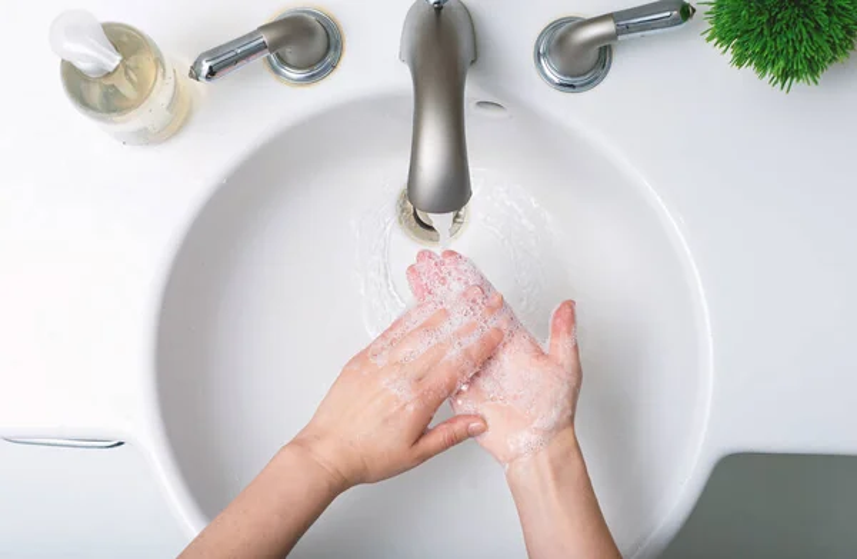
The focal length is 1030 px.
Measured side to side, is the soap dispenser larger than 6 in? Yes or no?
No
